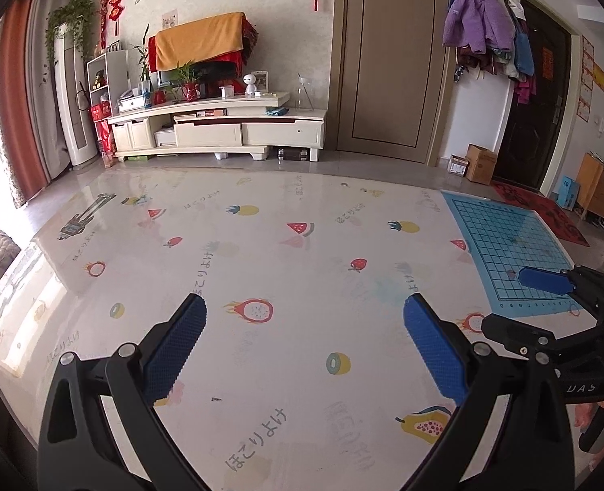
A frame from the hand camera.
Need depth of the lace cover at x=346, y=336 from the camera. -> not visible
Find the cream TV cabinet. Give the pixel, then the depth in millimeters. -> x=223, y=129, 1550 millimeters
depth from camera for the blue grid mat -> 373 millimeters
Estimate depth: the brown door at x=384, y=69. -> 1386 millimeters
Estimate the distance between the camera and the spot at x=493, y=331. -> 120 millimeters
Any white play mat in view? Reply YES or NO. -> YES
